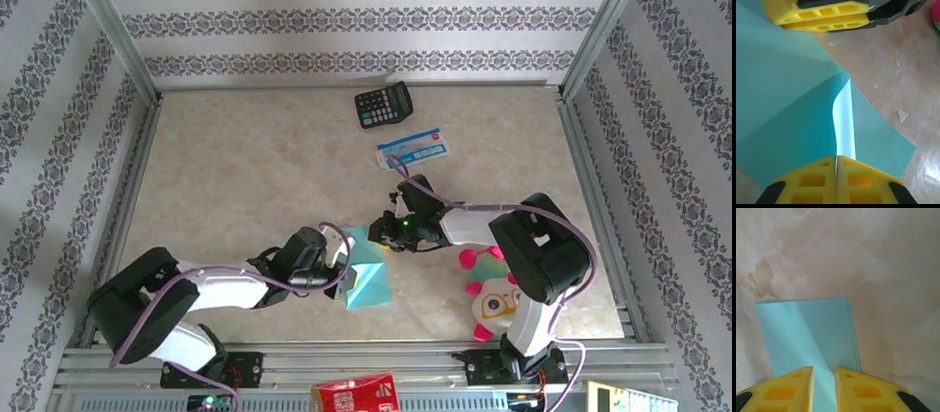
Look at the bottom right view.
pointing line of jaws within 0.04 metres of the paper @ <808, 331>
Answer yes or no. yes
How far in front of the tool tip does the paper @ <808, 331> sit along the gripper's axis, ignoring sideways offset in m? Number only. 0.017
